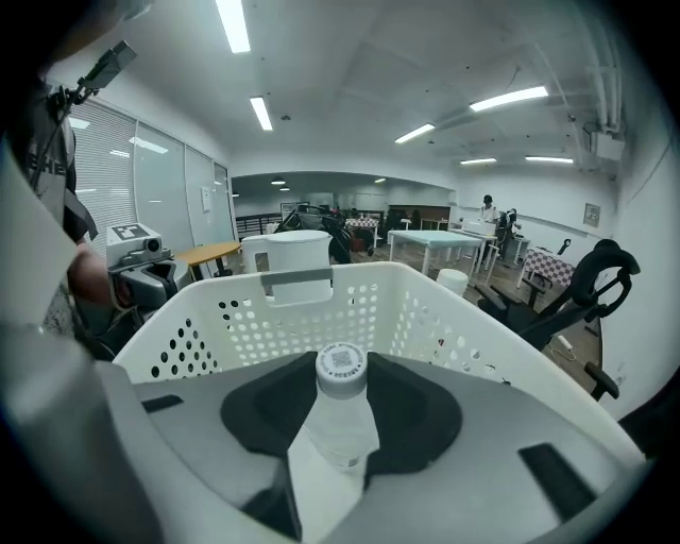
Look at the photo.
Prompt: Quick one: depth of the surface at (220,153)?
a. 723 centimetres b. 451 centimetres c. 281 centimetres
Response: c

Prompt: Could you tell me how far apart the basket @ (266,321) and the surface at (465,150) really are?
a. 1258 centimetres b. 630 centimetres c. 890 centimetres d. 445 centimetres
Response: b

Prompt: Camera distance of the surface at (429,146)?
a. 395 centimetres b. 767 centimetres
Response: a

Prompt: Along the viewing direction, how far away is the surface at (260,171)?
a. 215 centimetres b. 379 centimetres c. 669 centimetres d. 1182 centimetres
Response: b

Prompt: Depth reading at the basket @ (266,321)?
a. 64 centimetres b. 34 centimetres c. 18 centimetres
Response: c

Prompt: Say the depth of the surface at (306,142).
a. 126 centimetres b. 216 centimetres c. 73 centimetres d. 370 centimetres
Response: d

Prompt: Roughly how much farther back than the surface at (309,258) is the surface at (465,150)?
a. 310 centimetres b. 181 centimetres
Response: a

